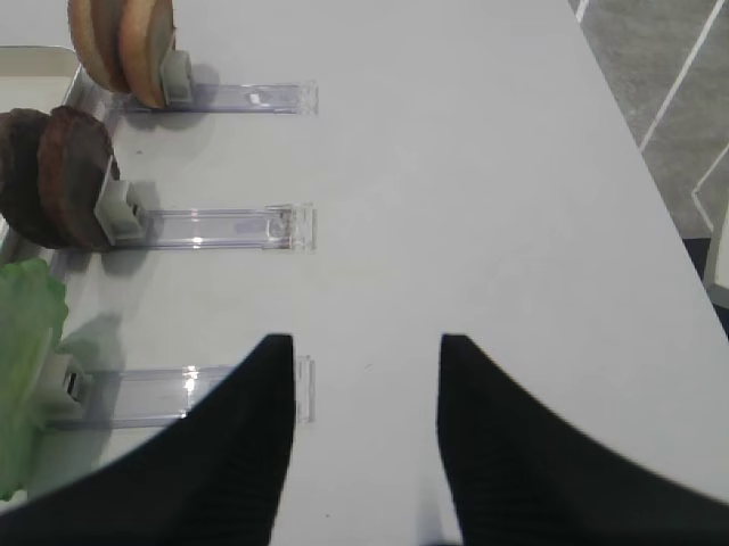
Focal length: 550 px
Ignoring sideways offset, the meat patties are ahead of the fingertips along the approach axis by 0.209 m.
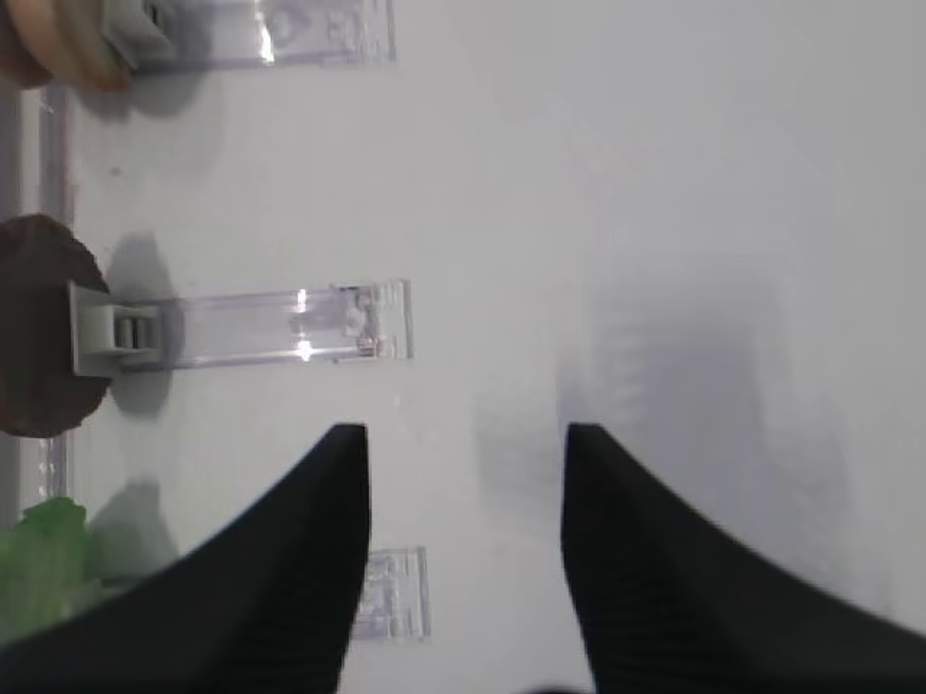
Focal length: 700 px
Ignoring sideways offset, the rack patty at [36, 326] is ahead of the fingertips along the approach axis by 0.154 m.
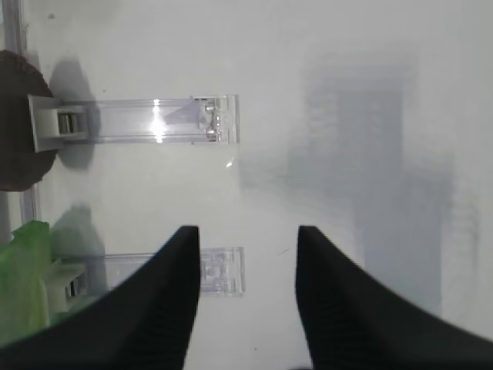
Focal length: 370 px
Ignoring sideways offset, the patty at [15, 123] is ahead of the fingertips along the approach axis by 0.131 m.
